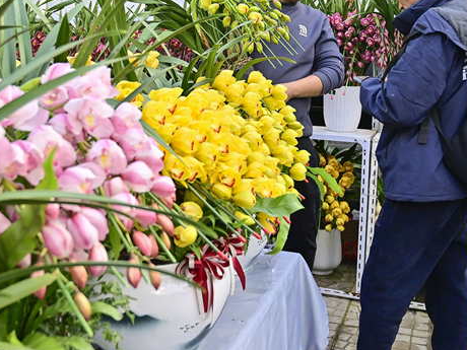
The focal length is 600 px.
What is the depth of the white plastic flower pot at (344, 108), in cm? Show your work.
Endpoints: (342, 86), (342, 131)
Real span ≈ 19.2 cm
Span in pixels = 131 − 86 = 45 px
Distance = focal length × real span ÷ span in pixels = 600 × 19.2 ÷ 45 = 256.0 cm
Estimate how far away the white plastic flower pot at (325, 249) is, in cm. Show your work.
Endpoints: (332, 229), (326, 275)
Real span ≈ 22.1 cm
Span in pixels = √((332 − 326)² + (275 − 229)²) = 46 px
Distance = focal length × real span ÷ span in pixels = 600 × 22.1 ÷ 46 = 288.3 cm
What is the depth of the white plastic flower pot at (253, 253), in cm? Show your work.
Endpoints: (266, 234), (241, 266)
Real span ≈ 6.7 cm
Span in pixels = √((266 − 241)² + (266 − 234)²) = 41 px
Distance = focal length × real span ÷ span in pixels = 600 × 6.7 ÷ 41 = 98.0 cm
